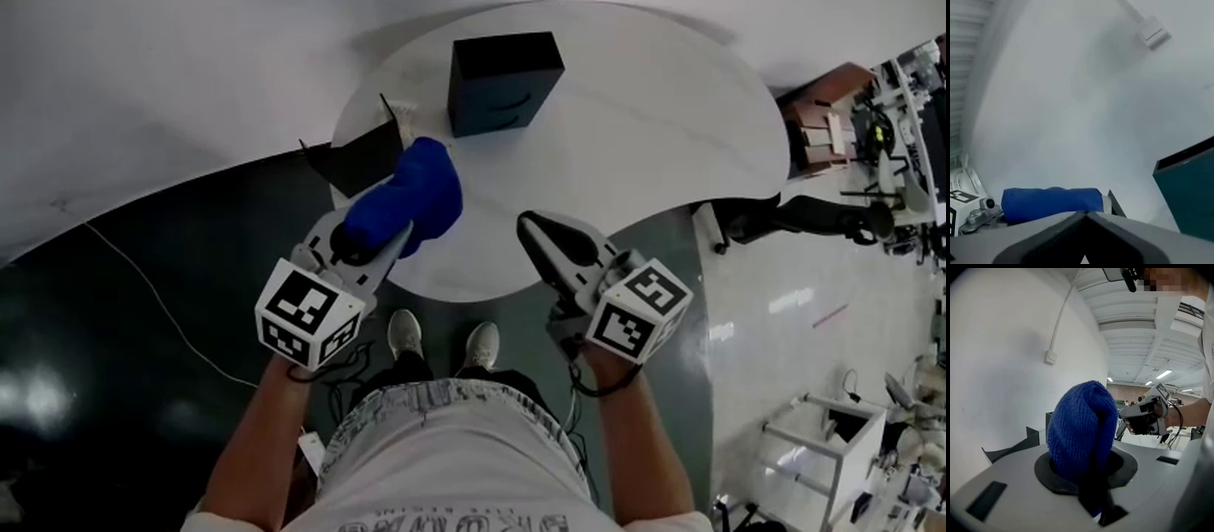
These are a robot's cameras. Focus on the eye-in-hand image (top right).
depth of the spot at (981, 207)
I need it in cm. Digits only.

22

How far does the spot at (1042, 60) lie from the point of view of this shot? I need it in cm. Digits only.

78

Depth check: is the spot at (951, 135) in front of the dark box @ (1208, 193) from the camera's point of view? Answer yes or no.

No

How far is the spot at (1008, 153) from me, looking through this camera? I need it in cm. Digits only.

127

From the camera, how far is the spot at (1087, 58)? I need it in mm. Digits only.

628

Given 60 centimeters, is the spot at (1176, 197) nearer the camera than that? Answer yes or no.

Yes

